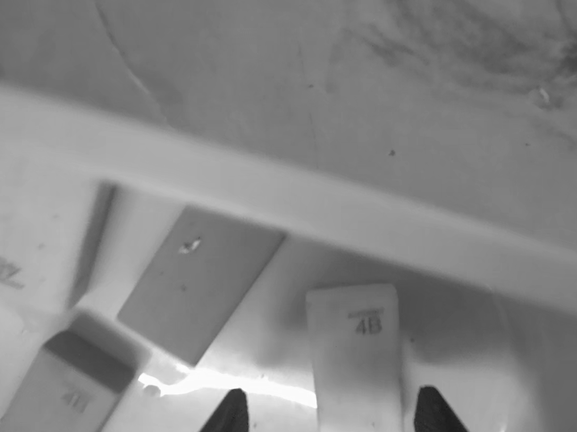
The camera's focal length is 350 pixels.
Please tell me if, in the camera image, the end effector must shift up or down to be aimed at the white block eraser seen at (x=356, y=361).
Up
